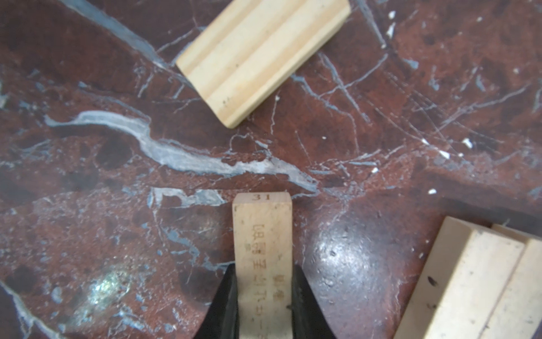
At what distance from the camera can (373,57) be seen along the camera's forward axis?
0.083 metres

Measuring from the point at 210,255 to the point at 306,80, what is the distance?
0.092m

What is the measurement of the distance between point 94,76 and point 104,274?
9.1cm

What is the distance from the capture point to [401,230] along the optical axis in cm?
9.6

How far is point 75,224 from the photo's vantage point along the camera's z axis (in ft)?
0.309

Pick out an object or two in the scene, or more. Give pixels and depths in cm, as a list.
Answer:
- pale printed wood plank (263,229): 7.9 cm

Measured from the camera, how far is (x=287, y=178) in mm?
91

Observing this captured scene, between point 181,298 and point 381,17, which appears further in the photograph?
point 181,298

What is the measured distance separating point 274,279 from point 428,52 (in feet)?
0.376

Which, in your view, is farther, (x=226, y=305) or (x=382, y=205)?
(x=382, y=205)

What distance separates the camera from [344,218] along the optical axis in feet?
0.310

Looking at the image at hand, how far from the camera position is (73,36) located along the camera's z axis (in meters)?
0.080

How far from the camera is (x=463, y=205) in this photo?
94mm

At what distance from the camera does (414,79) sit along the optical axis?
84 millimetres

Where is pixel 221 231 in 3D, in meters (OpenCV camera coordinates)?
(-0.024, 0.029, 0.095)

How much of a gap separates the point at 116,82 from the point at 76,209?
61mm

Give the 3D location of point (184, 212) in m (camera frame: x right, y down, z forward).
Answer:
(-0.042, 0.020, 0.094)

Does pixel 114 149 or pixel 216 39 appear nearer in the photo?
pixel 216 39
